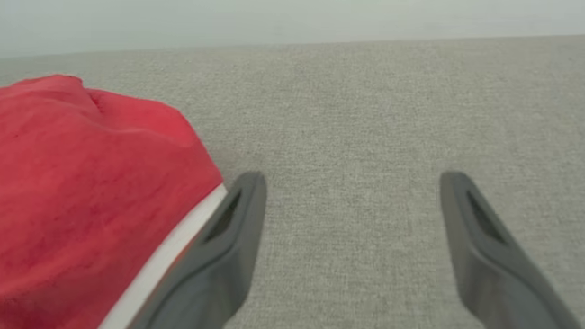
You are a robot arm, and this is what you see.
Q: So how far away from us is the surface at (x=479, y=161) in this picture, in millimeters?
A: Somewhere near 242mm.
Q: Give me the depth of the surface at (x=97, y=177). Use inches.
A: Estimated at 6.9in.
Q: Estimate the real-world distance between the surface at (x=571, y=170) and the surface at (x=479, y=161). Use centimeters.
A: Roughly 5.1cm.
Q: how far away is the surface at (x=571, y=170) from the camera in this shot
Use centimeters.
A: 22.8cm, roughly.
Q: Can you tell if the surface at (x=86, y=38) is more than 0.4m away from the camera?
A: yes
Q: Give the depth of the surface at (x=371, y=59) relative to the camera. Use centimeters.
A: The surface at (x=371, y=59) sits about 36.0cm away.
